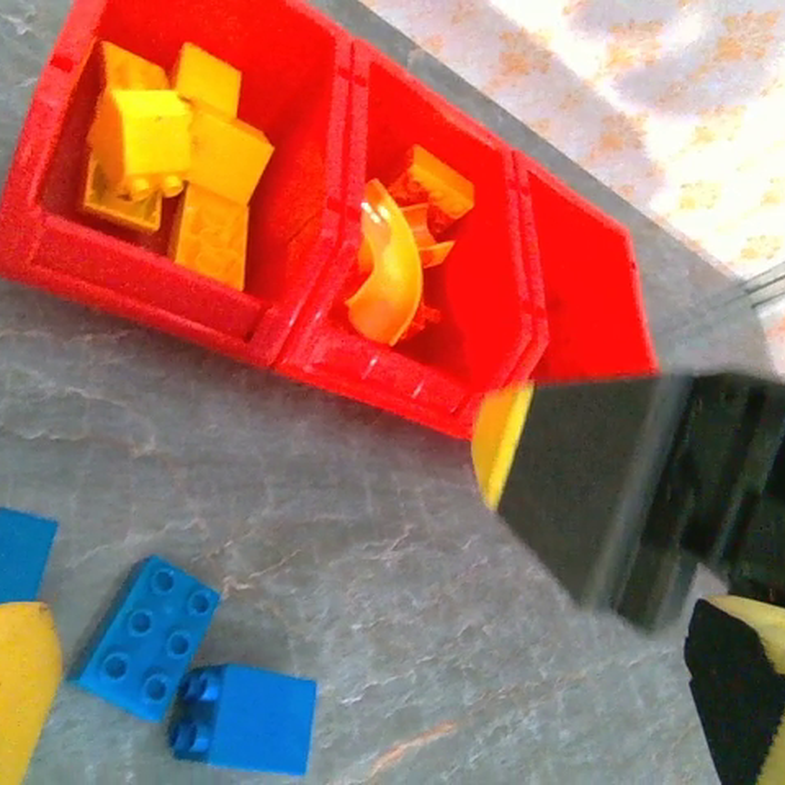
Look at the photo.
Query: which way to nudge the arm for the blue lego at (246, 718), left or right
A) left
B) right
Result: A
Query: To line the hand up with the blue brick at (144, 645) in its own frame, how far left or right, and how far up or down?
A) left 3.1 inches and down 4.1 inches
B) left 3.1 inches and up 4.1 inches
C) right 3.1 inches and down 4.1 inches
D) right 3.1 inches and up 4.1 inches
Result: A
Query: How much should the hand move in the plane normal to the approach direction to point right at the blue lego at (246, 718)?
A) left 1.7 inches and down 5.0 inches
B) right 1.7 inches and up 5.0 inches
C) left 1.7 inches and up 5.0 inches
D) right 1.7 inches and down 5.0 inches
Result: A
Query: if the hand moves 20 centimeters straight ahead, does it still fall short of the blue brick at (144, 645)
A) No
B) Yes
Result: A
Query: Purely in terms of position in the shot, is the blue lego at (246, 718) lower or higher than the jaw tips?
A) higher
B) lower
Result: B
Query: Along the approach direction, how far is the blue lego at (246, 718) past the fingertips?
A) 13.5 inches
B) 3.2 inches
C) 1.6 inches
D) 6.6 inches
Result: B
